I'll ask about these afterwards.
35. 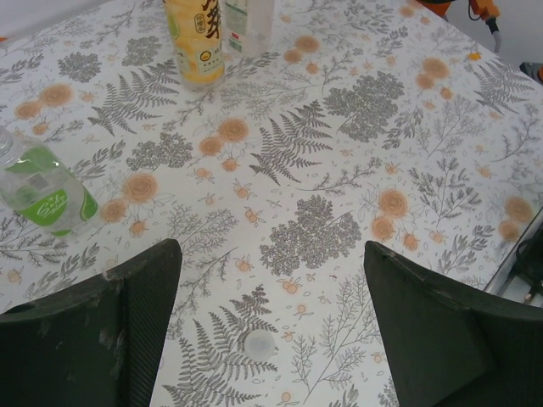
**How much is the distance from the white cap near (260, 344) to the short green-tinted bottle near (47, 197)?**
Roughly 25.3 centimeters.

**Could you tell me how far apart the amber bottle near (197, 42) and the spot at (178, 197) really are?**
Around 19.4 centimeters, point to point.

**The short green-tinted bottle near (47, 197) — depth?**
Roughly 29.8 centimeters from the viewpoint.

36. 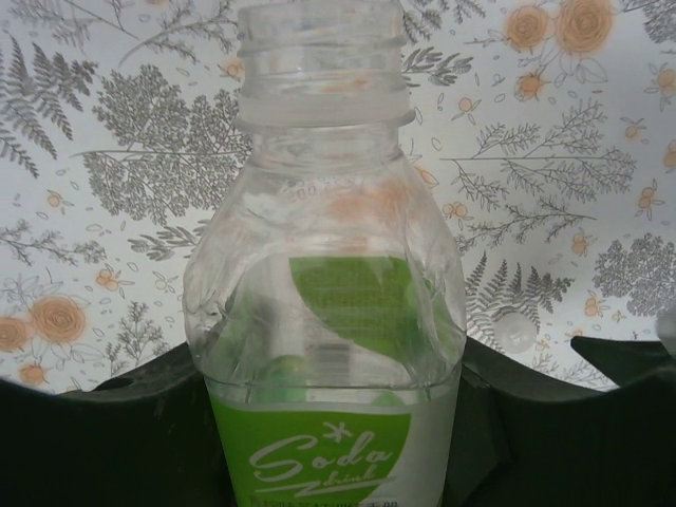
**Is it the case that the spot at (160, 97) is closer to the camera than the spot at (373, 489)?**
no

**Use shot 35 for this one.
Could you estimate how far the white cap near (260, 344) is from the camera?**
35.2 centimeters, roughly.

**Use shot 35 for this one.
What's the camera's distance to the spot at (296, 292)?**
37.8 centimeters or so.

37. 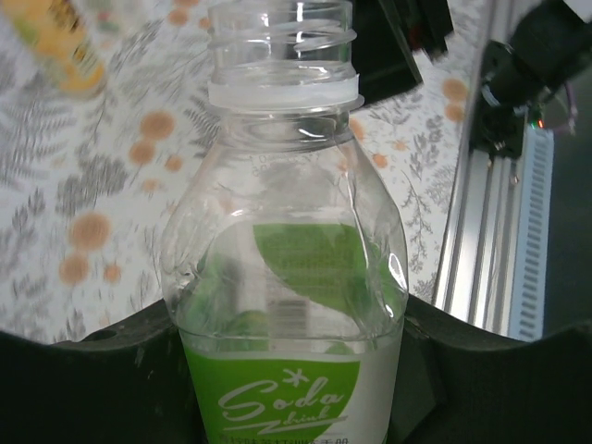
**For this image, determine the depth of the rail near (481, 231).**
Approximately 44.4 centimeters.

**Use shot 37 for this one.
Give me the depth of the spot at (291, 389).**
I'd say 7.5 centimeters.

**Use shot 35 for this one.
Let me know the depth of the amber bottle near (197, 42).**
I'd say 41.0 centimeters.

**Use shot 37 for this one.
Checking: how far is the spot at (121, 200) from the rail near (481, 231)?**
Just about 42.6 centimeters.

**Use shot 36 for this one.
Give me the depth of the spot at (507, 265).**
That's 33.4 centimeters.

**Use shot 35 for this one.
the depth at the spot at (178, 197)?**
Somewhere near 41.3 centimeters.

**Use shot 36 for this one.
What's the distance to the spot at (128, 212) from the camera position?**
30.2 centimeters or so.

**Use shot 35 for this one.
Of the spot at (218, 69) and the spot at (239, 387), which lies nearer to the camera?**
The spot at (239, 387) is nearer.

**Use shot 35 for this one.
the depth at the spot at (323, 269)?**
Roughly 39.3 centimeters from the viewpoint.

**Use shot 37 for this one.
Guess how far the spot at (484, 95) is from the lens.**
The depth is 50.3 centimeters.

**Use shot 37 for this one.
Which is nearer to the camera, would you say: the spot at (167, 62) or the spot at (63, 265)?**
The spot at (63, 265) is the nearer one.

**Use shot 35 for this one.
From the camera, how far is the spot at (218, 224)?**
About 40.3 centimeters.

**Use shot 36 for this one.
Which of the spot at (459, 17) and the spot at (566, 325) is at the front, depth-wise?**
It looks like the spot at (459, 17) is nearer.

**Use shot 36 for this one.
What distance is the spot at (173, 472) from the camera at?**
Maybe 6.7 centimeters.

